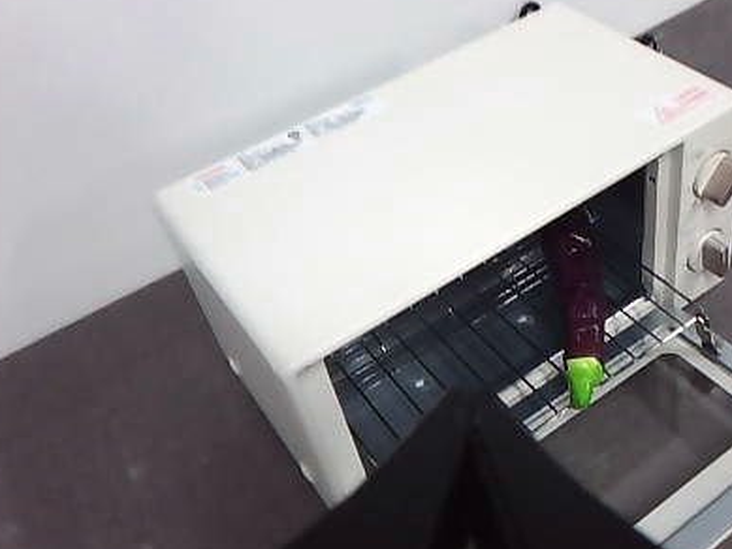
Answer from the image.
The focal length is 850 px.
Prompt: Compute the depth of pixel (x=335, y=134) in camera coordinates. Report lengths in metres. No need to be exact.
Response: ~0.61 metres.

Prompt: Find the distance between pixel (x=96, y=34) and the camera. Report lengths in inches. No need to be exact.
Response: ~28 inches.

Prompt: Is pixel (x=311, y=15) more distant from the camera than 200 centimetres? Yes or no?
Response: No.

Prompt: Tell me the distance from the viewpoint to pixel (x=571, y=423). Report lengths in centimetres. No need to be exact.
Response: ~64 centimetres.

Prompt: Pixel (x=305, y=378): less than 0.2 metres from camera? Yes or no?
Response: No.

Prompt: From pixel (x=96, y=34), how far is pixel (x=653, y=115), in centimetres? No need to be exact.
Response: ~44 centimetres.

